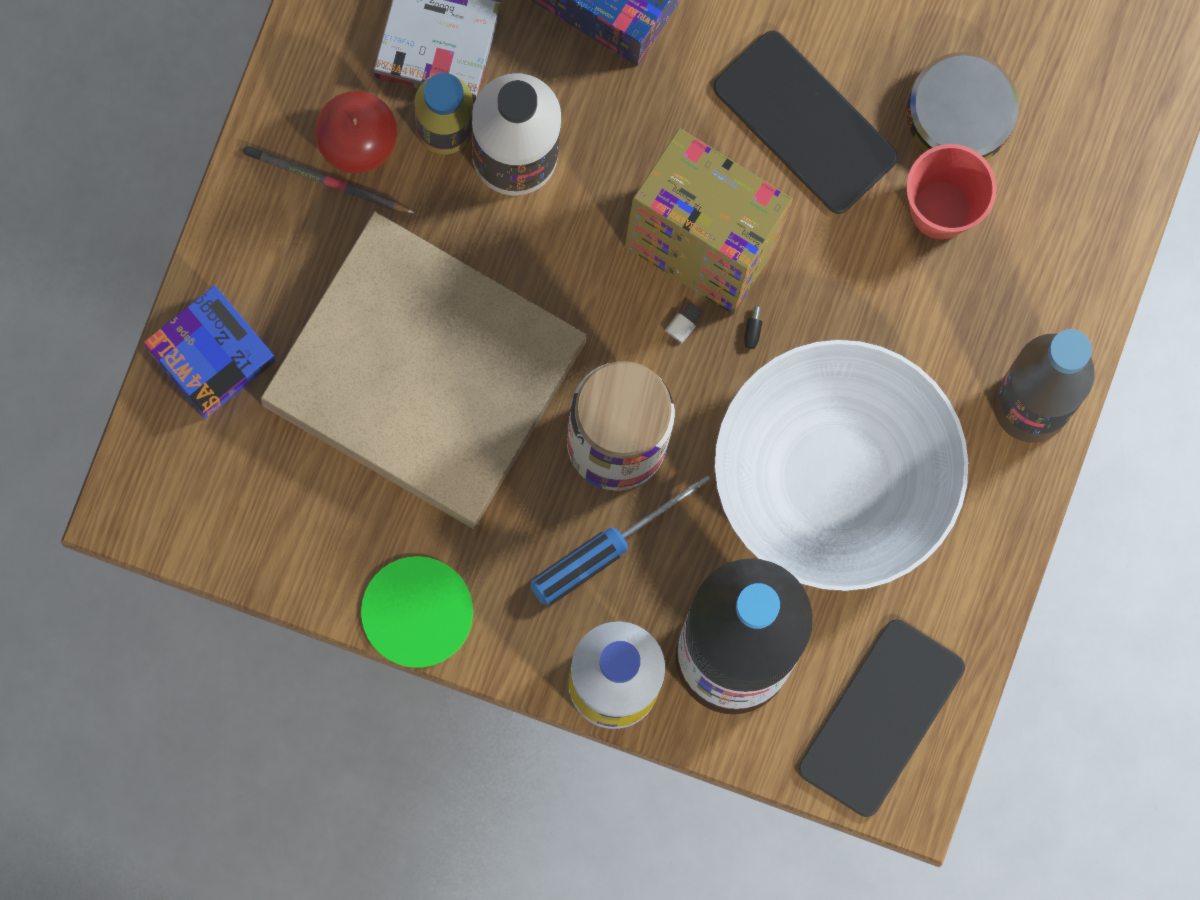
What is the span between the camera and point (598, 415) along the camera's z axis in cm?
335.0

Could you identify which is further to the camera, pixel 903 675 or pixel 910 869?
pixel 910 869

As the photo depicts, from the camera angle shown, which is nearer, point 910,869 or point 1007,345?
point 1007,345

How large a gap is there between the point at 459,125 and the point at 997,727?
1183 mm

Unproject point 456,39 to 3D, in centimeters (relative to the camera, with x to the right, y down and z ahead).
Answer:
(-11.2, -32.0, 352.3)

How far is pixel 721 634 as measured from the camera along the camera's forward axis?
126.56 inches

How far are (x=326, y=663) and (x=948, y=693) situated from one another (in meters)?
1.065

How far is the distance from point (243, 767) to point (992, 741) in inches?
28.65

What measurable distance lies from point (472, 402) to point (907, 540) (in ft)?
1.150

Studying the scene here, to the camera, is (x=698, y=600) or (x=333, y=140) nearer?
(x=698, y=600)

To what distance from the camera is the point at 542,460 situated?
11.475 ft

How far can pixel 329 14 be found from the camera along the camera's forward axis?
3.551 m

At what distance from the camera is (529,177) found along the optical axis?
3.477m

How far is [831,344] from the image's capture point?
345.4cm

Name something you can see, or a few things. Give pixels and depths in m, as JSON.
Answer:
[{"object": "plug", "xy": [753, 329], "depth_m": 3.507}]

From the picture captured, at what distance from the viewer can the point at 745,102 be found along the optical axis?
354.1 centimetres

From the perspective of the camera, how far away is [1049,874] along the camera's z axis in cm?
437.8

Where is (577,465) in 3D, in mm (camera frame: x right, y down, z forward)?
(-17, 12, 3467)
